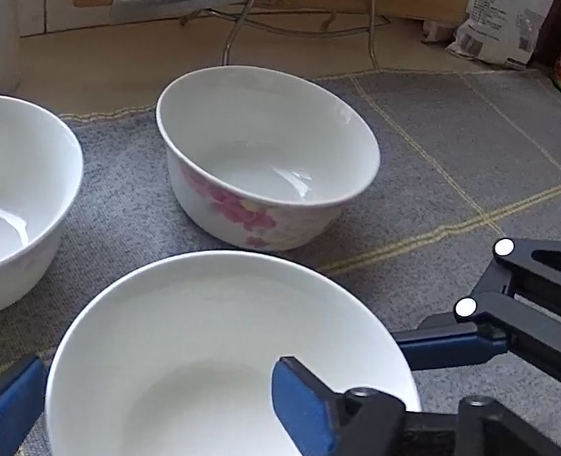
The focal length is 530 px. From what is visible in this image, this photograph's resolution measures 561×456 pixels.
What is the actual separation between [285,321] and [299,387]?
0.060m

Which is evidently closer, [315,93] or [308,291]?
[308,291]

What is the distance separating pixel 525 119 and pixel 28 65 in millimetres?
440

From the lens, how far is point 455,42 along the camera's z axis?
0.540 meters

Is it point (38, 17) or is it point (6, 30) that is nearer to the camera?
point (6, 30)

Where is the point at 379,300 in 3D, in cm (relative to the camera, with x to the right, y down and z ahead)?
(5.0, 3.5, 26.1)

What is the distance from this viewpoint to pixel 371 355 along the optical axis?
0.172 meters

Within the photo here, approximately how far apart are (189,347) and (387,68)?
0.361 meters

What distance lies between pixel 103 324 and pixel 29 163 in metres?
0.106

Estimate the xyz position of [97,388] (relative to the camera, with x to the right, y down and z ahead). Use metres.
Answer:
(-0.054, 0.049, 0.150)

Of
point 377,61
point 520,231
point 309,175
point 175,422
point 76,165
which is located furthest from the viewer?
point 377,61

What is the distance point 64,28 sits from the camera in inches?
15.10

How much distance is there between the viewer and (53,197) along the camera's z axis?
0.212 metres

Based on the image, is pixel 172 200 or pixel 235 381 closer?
pixel 235 381

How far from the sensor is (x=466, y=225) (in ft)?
1.070

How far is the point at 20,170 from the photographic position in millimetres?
223

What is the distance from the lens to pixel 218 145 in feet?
0.944

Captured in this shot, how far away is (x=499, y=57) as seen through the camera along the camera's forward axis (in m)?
0.537

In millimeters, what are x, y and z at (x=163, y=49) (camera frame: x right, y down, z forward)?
(-86, -139, 389)

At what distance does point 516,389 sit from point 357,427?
7.52 inches

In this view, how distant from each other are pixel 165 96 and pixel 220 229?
0.069 metres

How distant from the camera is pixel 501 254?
0.181 metres

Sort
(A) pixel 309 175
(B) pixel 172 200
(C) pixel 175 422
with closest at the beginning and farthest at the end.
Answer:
(C) pixel 175 422
(B) pixel 172 200
(A) pixel 309 175
